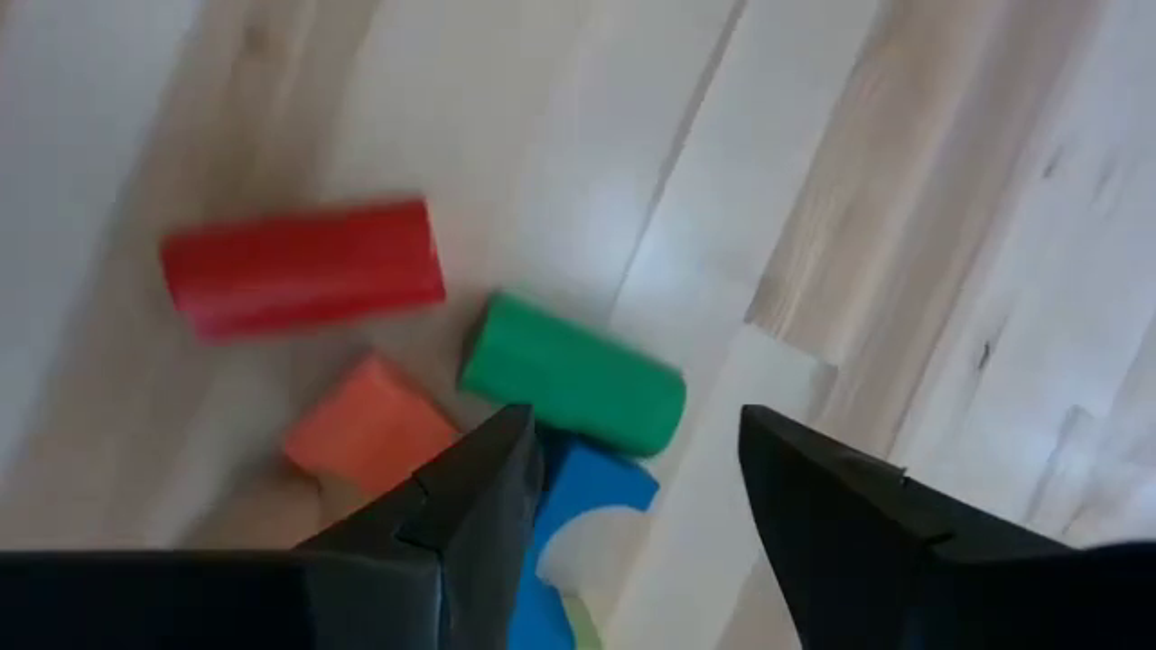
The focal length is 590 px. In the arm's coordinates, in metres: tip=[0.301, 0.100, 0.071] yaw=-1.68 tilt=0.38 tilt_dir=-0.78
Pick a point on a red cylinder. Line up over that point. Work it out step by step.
Red cylinder: pixel (286, 271)
Where the gripper would land: (582, 388)
Error right in the picture ~ -0.073 m
Error up in the picture ~ 0.031 m
Picture right, in the arm's axes = (cos(yaw), sin(yaw)) = (cos(-1.68), sin(-1.68)) = (-0.109, -0.994)
Picture up, in the arm's axes = (-sin(yaw), cos(yaw)) = (0.994, -0.109)
Move = error right * picture right + error up * picture up = -0.073 * (-0.109, -0.994) + 0.031 * (0.994, -0.109) = (0.039, 0.069) m
Goal = tip + move = (0.301, 0.100) + (0.039, 0.069) = (0.340, 0.169) m
Length of the move = sqrt(0.039**2 + 0.069**2) = 0.079 m
Lined up before moving (within 0.02 m)? 0.079 >= 0.02, so no
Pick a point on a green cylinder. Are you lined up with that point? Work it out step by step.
Green cylinder: pixel (604, 394)
Where the gripper would land: (582, 388)
Error right in the picture ~ 0.006 m
Error up in the picture ~ -0.001 m
Picture right, in the arm's axes = (cos(yaw), sin(yaw)) = (cos(-1.68), sin(-1.68)) = (-0.109, -0.994)
Picture up, in the arm's axes = (-sin(yaw), cos(yaw)) = (0.994, -0.109)
Move = error right * picture right + error up * picture up = 0.006 * (-0.109, -0.994) + (-0.001) * (0.994, -0.109) = (-0.002, -0.006) m
Goal = tip + move = (0.301, 0.100) + (-0.002, -0.006) = (0.299, 0.094) m
Length of the move = sqrt((-0.002)**2 + (-0.006)**2) = 0.006 m
Lined up (within 0.02 m)? 0.006 < 0.02, so yes
